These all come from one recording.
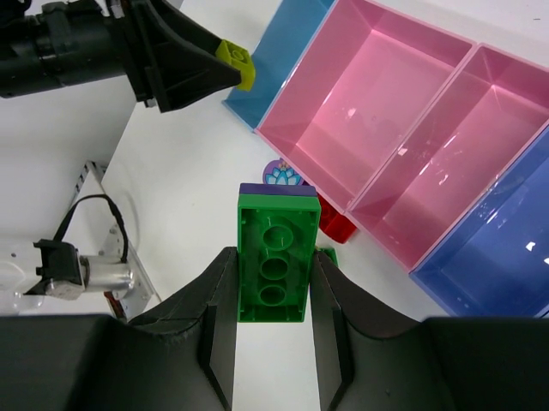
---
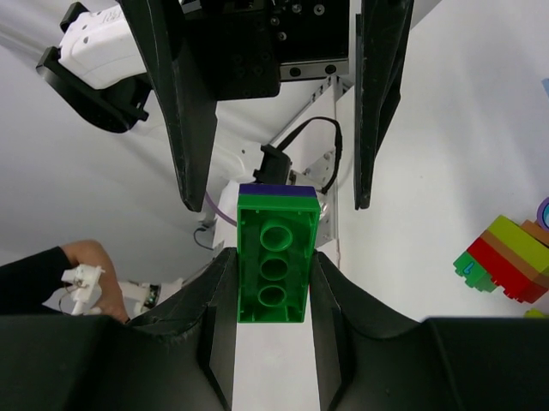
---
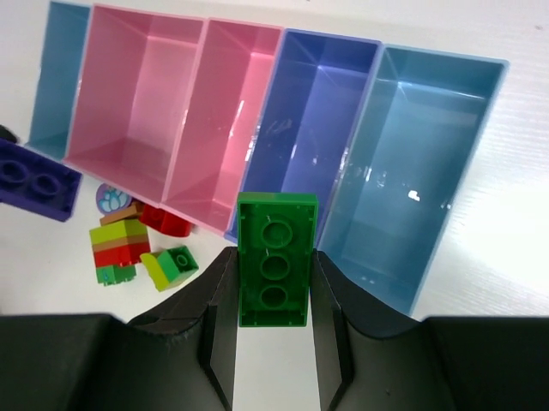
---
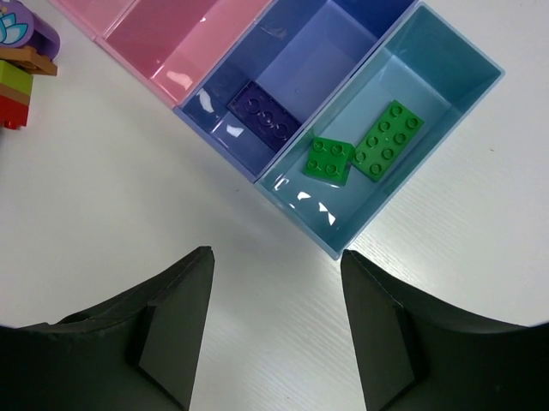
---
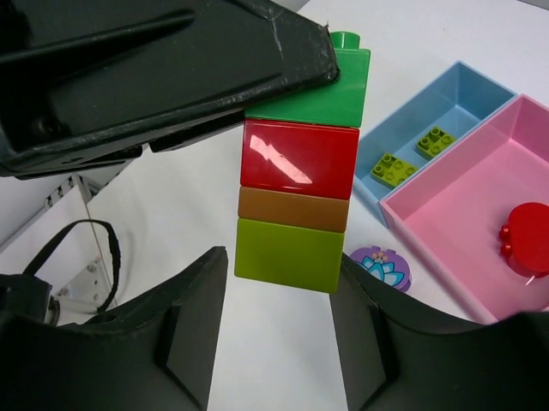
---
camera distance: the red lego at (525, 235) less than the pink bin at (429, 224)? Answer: Yes
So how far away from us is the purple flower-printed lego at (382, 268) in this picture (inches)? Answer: About 13.4 inches
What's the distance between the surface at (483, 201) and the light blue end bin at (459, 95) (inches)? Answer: About 5.2 inches
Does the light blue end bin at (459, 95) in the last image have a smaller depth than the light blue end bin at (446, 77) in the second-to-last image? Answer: No
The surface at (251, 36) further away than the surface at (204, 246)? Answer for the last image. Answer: No
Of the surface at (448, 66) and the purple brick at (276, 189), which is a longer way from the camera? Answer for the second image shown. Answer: The surface at (448, 66)
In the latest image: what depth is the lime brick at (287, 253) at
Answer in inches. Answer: About 4.0 inches
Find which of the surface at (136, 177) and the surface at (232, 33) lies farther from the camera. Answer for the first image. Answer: The surface at (136, 177)
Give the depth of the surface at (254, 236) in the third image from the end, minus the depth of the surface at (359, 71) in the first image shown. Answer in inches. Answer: -9.8 inches
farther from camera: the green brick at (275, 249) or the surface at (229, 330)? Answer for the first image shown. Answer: The green brick at (275, 249)
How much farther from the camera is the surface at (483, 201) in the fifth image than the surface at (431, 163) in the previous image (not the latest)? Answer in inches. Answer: 2.5 inches
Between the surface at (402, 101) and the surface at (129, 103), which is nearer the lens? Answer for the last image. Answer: The surface at (129, 103)
